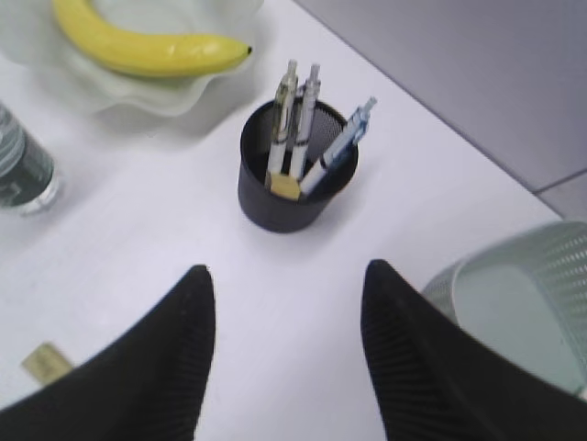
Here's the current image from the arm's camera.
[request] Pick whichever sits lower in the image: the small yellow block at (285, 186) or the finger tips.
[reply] the finger tips
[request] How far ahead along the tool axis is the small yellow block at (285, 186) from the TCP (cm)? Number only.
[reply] 21.8
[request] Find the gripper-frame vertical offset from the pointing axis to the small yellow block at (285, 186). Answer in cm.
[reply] 5.7 down
